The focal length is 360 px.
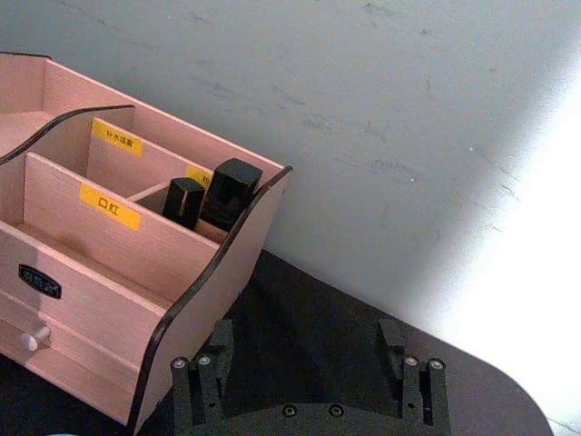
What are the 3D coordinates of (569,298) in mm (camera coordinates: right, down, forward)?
(300, 86, 378)

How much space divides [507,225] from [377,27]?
0.239 metres

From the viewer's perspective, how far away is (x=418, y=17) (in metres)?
0.325

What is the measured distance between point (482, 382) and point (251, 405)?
0.254 metres

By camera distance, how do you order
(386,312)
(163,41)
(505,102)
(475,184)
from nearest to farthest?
(505,102)
(475,184)
(163,41)
(386,312)

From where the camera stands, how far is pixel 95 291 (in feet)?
0.652

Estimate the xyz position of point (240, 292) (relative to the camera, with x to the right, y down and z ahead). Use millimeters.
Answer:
(-48, 75, 356)

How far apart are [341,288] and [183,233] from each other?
26.3cm

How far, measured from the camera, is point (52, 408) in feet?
0.711

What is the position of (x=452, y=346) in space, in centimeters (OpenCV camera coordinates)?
(18.4, 14.4, 39.9)

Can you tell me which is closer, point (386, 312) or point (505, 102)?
point (505, 102)

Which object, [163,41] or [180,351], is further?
[163,41]

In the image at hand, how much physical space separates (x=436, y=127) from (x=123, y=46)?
365 mm

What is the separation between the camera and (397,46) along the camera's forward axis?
1.111 ft

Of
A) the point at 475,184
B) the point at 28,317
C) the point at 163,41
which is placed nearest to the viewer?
the point at 28,317

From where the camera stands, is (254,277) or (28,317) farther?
(254,277)

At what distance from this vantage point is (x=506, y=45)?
1.030 ft

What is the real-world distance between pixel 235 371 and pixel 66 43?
44.1 centimetres

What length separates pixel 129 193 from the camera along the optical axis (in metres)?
0.315

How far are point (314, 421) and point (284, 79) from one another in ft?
1.135

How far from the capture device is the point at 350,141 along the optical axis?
38.2cm

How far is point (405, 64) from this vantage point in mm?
342

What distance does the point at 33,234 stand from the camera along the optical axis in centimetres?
27.1
